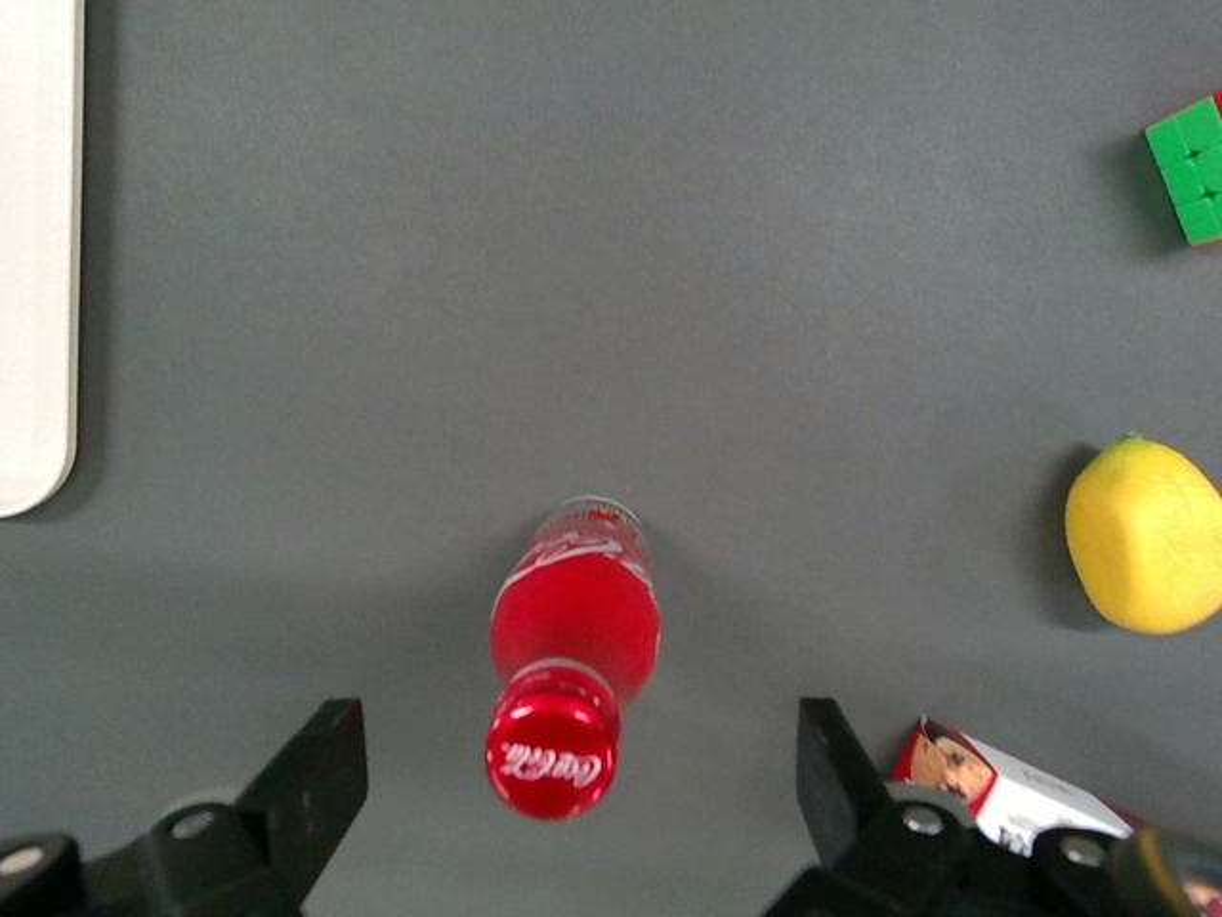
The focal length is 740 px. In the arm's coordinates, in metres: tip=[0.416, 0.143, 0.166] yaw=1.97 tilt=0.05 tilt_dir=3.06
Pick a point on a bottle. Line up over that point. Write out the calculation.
Bottle: pixel (573, 633)
Where the gripper would land: (574, 701)
Gap right in the image ≈ -0.001 m
Gap up in the image ≈ 0.005 m
Image right, in the arm's axes = (cos(yaw), sin(yaw)) = (cos(1.97), sin(1.97)) = (-0.389, 0.921)
Image up, in the arm's axes = (-sin(yaw), cos(yaw)) = (-0.921, -0.389)
Move = gap right × image right + gap up × image up = -0.001 × (-0.389, 0.921) + 0.005 × (-0.921, -0.389) = (-0.004, -0.003) m
Goal = tip + move = (0.416, 0.143) + (-0.004, -0.003) = (0.412, 0.140) m
Length of the move = √((-0.004)² + (-0.003)²) = 0.005 m
Already lined up (within 0.02 m)? 0.005 < 0.02, so yes
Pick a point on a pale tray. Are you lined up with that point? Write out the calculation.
Pale tray: pixel (35, 247)
Where the gripper would land: (574, 701)
Gap right in the image ≈ -0.230 m
Gap up in the image ≈ 0.134 m
Image right, in the arm's axes = (cos(yaw), sin(yaw)) = (cos(1.97), sin(1.97)) = (-0.389, 0.921)
Image up, in the arm's axes = (-sin(yaw), cos(yaw)) = (-0.921, -0.389)
Move = gap right × image right + gap up × image up = -0.230 × (-0.389, 0.921) + 0.134 × (-0.921, -0.389) = (-0.034, -0.264) m
Goal = tip + move = (0.416, 0.143) + (-0.034, -0.264) = (0.382, -0.121) m
Length of the move = √((-0.034)² + (-0.264)²) = 0.266 m
Lined up (within 0.02 m)? 0.266 ≥ 0.02, so no
